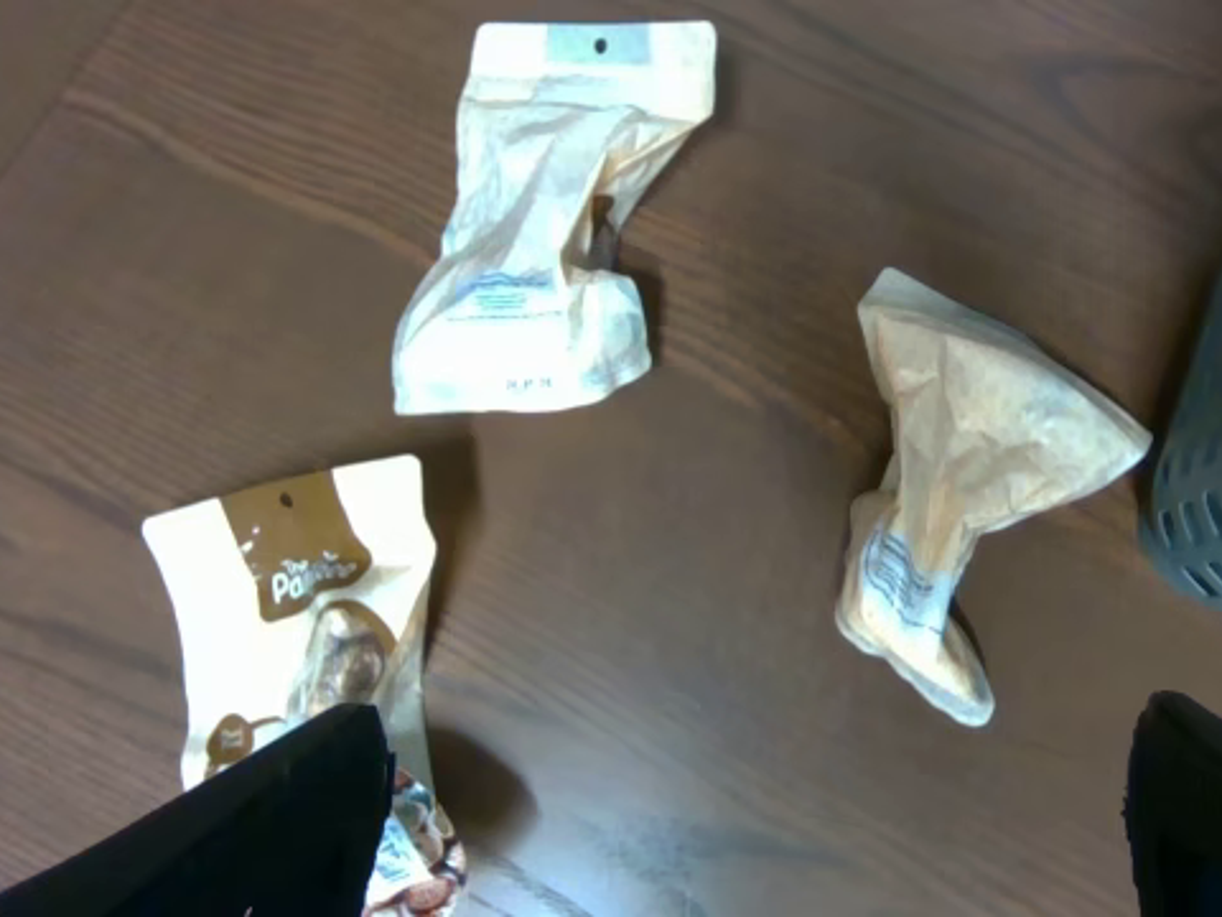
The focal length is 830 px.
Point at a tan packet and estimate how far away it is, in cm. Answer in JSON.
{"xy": [296, 559], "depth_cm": 39.5}
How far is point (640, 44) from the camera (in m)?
0.432
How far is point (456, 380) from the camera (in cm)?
41.1
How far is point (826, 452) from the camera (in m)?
0.423
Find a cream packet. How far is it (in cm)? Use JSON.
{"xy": [1014, 441], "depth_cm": 38.5}
